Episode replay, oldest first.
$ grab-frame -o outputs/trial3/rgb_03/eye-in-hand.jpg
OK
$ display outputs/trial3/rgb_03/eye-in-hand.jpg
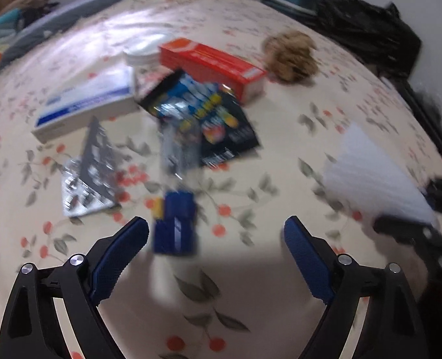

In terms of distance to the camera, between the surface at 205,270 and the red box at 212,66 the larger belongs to the red box at 212,66.
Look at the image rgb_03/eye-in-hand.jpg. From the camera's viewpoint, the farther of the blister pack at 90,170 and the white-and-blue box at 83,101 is the white-and-blue box.
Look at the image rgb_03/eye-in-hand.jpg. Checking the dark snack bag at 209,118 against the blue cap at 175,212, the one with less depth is the blue cap.
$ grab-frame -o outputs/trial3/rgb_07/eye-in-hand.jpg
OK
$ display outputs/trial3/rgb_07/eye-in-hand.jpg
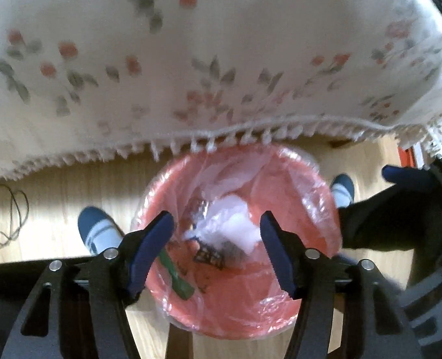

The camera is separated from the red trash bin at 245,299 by 32.0 centimetres.
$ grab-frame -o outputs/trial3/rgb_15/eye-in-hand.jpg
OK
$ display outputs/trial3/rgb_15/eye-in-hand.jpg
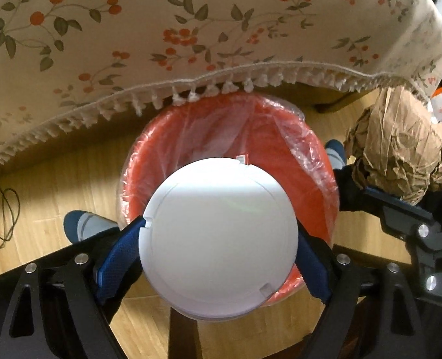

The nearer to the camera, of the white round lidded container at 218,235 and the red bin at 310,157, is the white round lidded container.
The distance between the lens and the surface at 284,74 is 21.6 centimetres.
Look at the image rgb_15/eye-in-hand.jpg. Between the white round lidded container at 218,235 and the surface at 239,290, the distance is 2.8 centimetres.
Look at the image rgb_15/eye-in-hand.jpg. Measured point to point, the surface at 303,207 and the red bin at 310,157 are 9.5 centimetres apart.
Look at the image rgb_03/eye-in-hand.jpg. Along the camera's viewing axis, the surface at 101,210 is 13.2 centimetres out.
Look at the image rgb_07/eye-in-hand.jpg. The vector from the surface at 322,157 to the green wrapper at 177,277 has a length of 56.5 centimetres.
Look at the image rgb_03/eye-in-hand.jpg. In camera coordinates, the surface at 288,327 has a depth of 9.9 centimetres.
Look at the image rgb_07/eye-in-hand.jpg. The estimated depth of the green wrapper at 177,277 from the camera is 28.7 centimetres.
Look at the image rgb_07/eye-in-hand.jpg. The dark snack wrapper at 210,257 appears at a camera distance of 45.7 centimetres.
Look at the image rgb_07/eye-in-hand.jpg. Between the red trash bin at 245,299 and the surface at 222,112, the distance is 32.4 centimetres.
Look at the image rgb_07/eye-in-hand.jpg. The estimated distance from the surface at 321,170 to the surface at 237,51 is 59.5 centimetres.
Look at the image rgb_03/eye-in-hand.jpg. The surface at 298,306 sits 10.7 centimetres from the camera.
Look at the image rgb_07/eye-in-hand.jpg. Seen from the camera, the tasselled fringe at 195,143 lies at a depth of 21.7 centimetres.
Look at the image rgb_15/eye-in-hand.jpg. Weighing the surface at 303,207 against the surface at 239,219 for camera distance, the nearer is the surface at 239,219.
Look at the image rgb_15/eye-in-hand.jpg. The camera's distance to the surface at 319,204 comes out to 29.0 centimetres.
